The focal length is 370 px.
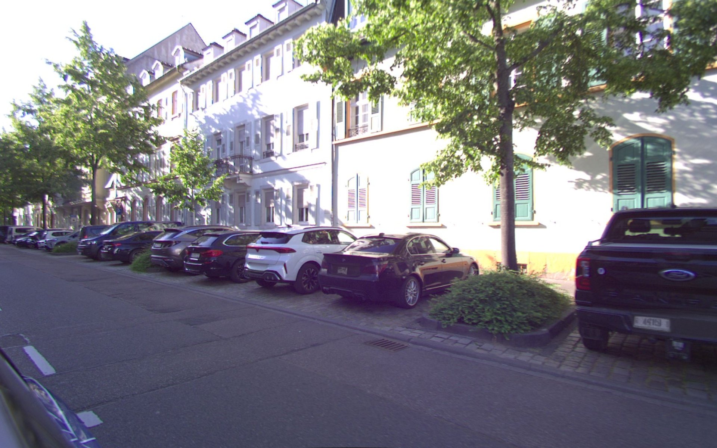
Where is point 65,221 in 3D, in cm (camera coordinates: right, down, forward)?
(-3739, -18, 4842)

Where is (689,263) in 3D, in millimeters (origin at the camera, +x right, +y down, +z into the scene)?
(3111, 363, 3442)

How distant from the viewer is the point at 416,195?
1371 centimetres

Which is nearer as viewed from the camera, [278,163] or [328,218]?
[328,218]

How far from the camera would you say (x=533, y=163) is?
308 inches

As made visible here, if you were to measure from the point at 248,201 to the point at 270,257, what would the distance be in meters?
13.1

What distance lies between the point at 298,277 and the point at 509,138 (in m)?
5.21

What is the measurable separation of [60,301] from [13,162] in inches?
1286

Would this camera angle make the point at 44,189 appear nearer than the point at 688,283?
No

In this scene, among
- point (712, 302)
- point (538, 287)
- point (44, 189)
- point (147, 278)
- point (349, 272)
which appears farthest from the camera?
point (44, 189)

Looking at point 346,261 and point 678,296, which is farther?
point 346,261

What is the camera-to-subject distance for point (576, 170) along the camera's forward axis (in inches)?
410

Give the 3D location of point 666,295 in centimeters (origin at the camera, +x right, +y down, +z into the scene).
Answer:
(296, 67, 353)

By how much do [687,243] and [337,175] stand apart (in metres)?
13.4

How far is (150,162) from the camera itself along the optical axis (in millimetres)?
30180

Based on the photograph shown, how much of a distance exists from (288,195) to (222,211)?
21.0 ft

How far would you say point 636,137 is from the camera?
949 centimetres

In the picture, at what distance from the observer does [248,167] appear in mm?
20850

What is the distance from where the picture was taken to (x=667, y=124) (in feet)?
29.9

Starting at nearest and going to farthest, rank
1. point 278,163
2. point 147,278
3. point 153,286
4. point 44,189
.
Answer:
point 153,286
point 147,278
point 278,163
point 44,189

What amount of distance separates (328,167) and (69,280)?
10085 mm

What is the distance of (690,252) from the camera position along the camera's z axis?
3.44 m

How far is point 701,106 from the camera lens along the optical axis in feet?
28.7
